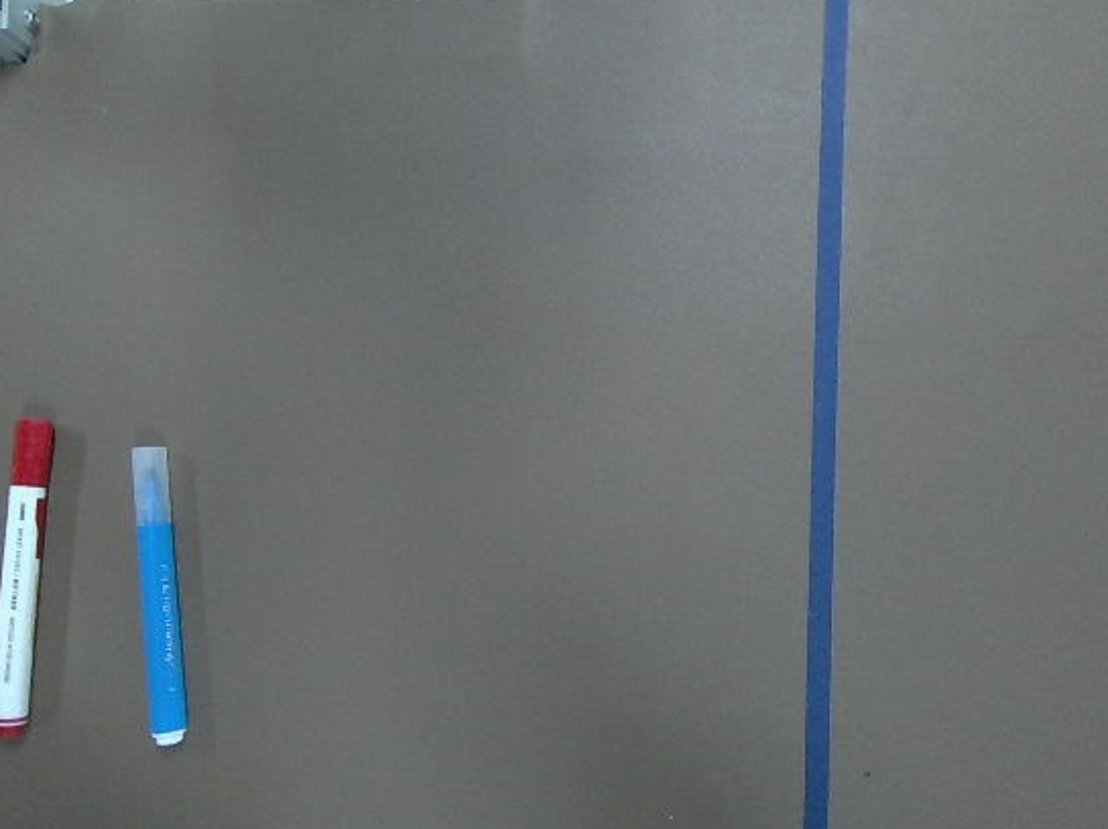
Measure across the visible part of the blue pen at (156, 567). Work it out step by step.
True size ≈ 13.3 cm
Edge pixels: (148, 447), (170, 744)
Apparent size = sqrt((170 - 148)^2 + (744 - 447)^2) = 298 px
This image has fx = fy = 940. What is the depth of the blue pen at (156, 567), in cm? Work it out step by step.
Depth = focal length * true size / apparent size = 940 * 13.3 / 298 = 42.0 cm
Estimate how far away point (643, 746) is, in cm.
40.6
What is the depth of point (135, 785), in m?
0.43
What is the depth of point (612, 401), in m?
0.41
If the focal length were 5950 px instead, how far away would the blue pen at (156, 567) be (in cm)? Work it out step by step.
Depth = focal length * true size / apparent size = 5950 * 13.3 / 298 = 265.6 cm
